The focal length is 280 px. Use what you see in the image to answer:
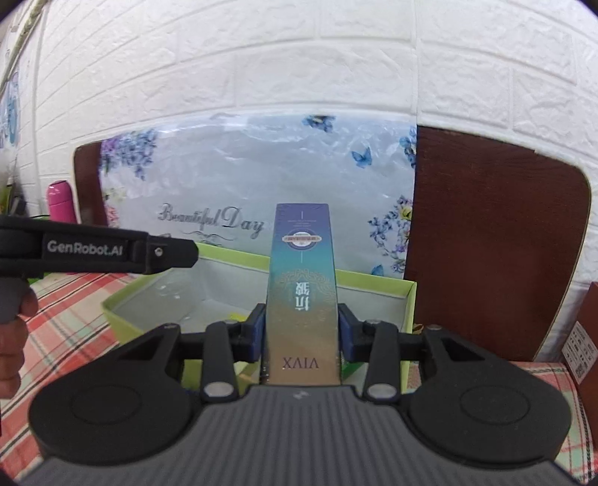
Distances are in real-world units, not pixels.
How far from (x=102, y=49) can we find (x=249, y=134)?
411 mm

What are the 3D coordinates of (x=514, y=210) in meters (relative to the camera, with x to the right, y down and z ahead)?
(0.202, -0.030, 0.204)

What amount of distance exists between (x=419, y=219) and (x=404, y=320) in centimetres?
9.5

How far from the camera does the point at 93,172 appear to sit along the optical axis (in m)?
0.401

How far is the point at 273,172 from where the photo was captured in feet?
0.910

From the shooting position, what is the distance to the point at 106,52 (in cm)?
32.5

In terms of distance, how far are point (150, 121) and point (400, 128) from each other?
1.111 feet

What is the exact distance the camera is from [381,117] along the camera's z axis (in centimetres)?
23.7

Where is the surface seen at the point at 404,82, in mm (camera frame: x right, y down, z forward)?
(100, -153, 222)

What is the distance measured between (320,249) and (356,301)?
0.493 ft

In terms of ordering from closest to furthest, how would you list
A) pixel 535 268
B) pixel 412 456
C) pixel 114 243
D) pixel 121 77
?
pixel 412 456 → pixel 114 243 → pixel 535 268 → pixel 121 77

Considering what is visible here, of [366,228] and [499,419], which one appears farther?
[366,228]

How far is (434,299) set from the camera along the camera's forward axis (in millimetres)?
263

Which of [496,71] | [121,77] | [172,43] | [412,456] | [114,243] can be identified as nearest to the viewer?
[412,456]

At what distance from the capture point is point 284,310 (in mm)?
127

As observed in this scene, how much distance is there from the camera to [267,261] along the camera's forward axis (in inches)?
12.08

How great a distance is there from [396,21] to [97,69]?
513mm

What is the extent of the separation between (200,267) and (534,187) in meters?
0.400

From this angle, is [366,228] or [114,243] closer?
[114,243]

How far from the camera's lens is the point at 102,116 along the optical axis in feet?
1.228

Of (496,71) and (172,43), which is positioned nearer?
(496,71)

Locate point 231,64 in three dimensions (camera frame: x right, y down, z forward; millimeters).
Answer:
(-79, -207, 272)

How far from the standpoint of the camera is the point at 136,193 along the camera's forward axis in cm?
36.1
